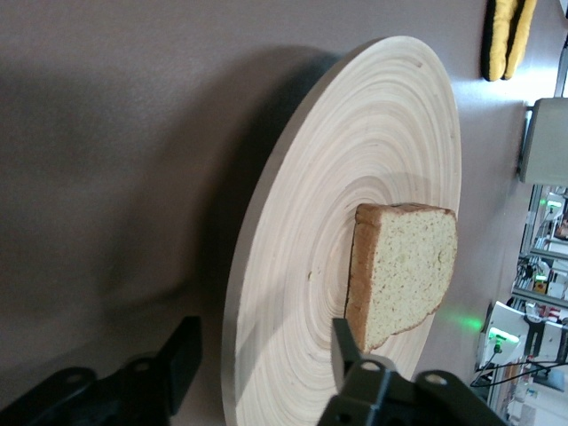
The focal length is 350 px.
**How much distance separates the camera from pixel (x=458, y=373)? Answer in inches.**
33.3

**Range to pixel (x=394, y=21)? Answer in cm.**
28.0

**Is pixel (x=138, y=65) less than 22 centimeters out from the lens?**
Yes.

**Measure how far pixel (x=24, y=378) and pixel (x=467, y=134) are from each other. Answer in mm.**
562

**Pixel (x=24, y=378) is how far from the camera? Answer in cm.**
11.9

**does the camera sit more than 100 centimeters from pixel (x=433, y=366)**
No.

